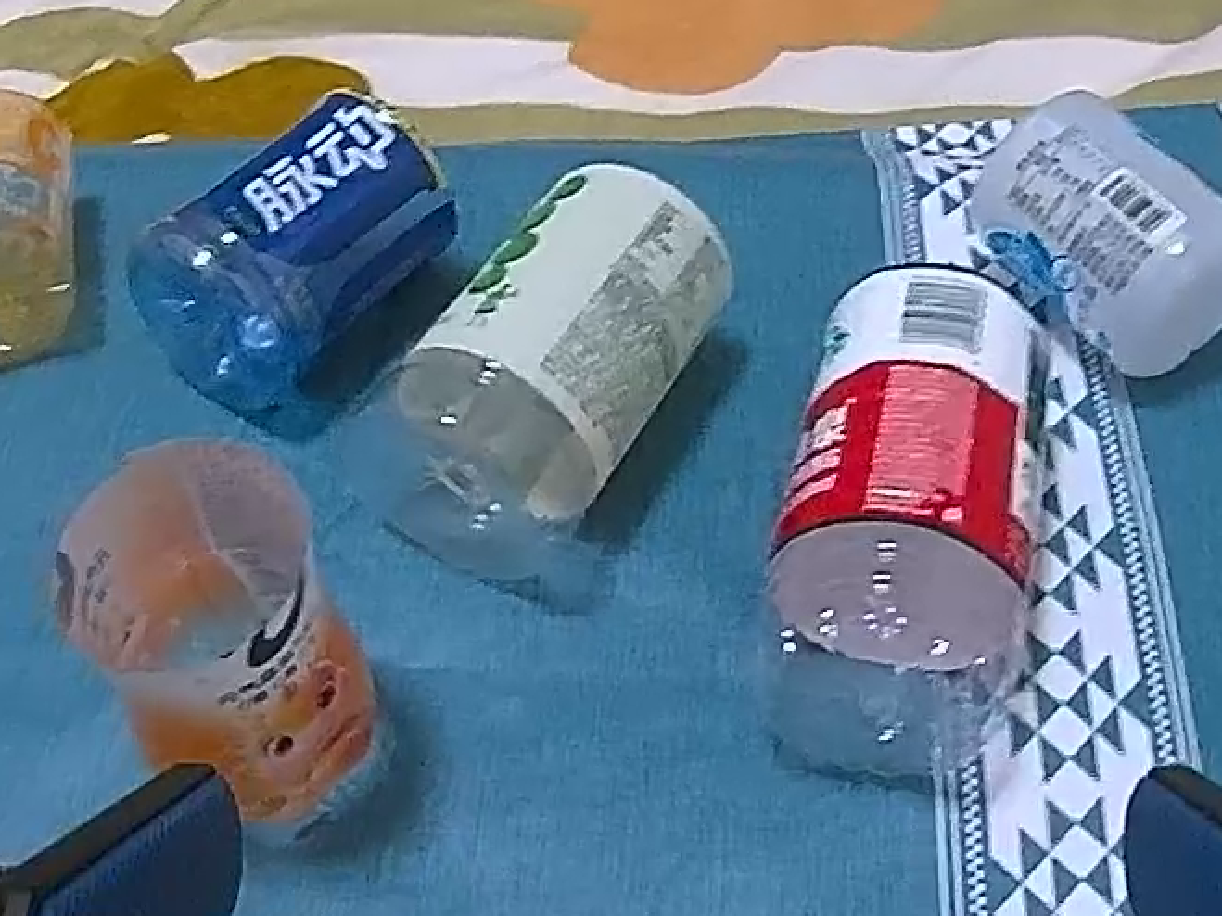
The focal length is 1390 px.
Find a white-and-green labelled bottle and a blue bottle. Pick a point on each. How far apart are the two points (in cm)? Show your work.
White-and-green labelled bottle: at (560, 368), depth ≈ 34.3 cm
Blue bottle: at (290, 266), depth ≈ 37.5 cm
Difference in the image plane ≈ 8.5 cm
Depth difference = 37.5 − 34.3 = 3.2 cm
Straight-line distance = √(difference in the image plane² + depth difference²) = √(8.5² + 3.2²) = 9.1 cm
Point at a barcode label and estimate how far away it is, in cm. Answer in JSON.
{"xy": [1117, 227], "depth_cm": 38.3}
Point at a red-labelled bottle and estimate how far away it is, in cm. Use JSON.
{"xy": [911, 497], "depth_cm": 31.3}
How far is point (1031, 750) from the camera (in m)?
0.337
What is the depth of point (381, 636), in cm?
36.1
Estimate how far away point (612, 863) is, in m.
0.322
